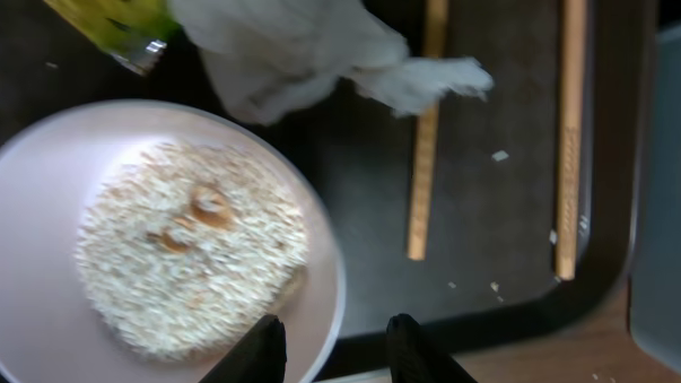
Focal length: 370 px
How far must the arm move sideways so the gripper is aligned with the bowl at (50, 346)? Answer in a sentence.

I'd say 10.5 cm to the left.

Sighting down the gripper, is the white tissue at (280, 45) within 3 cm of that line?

No

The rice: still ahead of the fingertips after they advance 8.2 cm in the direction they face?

No

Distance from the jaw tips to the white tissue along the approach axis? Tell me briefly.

6.7 cm from the fingertips.

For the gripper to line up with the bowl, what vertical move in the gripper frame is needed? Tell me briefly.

Estimate: 3.6 cm down.

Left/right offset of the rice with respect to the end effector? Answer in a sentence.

It comes to 5.8 cm to the left.

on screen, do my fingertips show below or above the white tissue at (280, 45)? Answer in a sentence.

In the image, the fingertips are below the white tissue at (280, 45).

